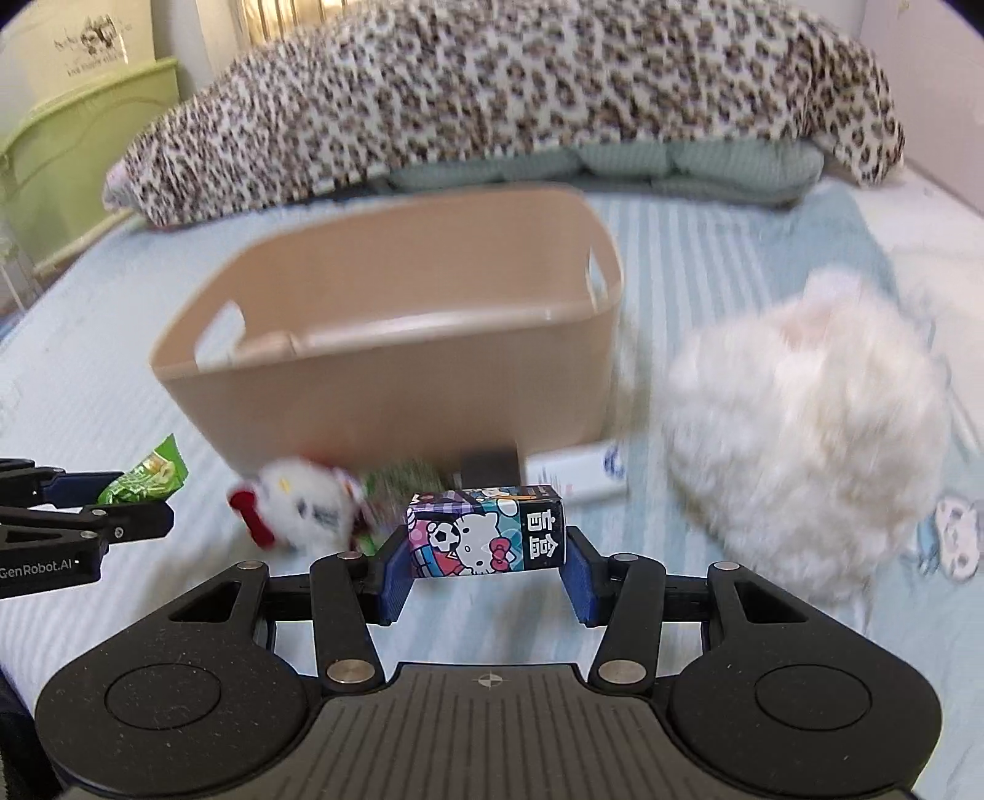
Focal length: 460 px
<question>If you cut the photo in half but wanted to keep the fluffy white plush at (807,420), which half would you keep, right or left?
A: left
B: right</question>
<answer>B</answer>
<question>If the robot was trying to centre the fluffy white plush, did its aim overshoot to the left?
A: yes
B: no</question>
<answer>A</answer>
